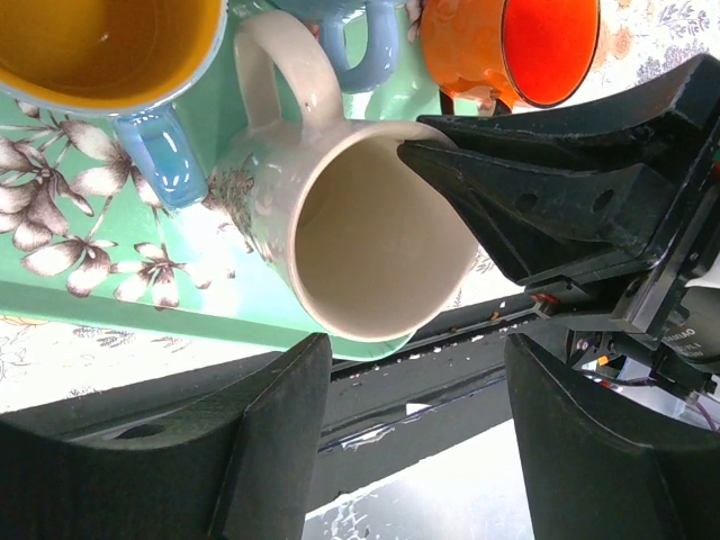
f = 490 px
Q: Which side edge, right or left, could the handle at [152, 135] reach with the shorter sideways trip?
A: left
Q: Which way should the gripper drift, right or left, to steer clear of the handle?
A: right
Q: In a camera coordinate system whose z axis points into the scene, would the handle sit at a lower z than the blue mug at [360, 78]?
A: yes
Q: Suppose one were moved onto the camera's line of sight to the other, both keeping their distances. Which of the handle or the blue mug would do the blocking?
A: the handle
